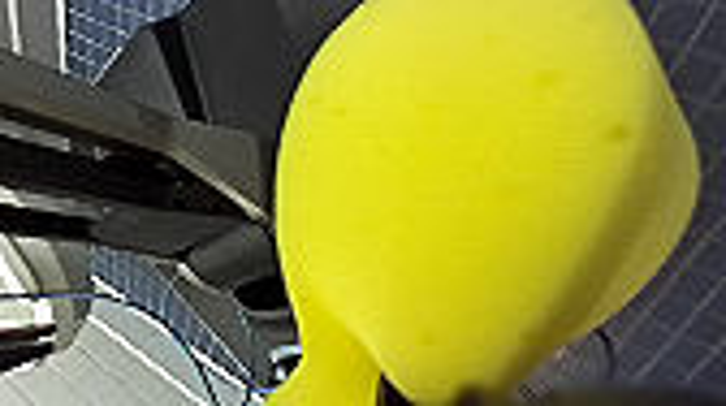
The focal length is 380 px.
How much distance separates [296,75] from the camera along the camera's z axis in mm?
407

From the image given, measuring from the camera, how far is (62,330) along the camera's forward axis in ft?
1.86

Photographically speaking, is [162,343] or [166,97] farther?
[162,343]

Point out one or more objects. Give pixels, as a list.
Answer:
- sponge (486, 196)

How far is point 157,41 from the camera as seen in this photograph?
1.601ft

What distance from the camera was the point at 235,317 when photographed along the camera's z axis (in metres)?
0.50

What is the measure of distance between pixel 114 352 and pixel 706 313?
53.50 inches

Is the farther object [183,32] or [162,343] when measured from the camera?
[162,343]

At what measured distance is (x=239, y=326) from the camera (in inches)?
19.66

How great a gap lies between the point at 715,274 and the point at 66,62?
4.804 ft

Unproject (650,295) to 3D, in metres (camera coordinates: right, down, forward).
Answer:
(0.471, 0.142, 0.593)

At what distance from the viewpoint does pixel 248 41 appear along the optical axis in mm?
433

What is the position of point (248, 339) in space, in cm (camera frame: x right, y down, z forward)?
(-13.8, 17.6, 49.9)

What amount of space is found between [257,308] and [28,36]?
1001 mm

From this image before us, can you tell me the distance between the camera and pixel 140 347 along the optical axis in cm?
112.0

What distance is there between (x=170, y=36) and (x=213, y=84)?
0.10 meters

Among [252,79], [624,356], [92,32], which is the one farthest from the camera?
[92,32]

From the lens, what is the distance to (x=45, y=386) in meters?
0.95
